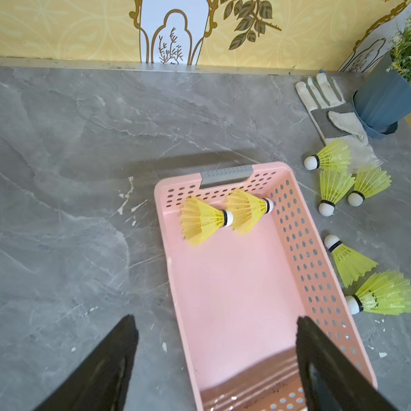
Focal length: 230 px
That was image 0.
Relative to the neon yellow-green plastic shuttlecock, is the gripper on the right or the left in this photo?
Left.
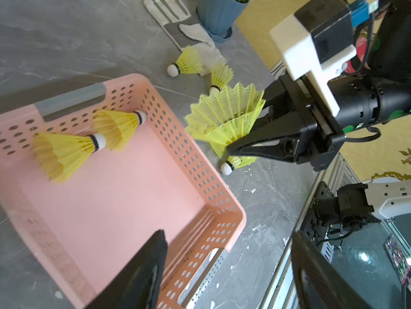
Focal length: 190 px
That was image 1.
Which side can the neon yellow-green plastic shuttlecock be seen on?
Left.
